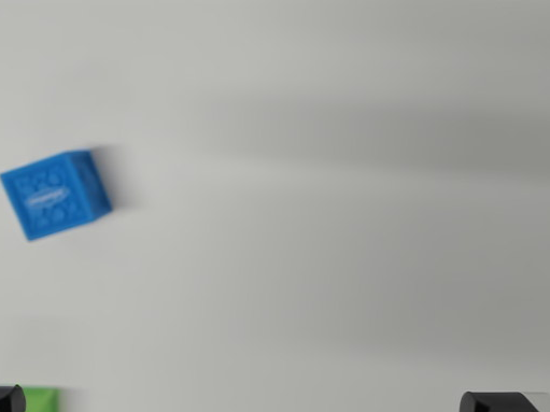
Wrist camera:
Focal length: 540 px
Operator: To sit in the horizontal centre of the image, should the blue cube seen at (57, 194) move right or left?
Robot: Right.
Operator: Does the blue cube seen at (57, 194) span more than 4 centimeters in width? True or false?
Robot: True.
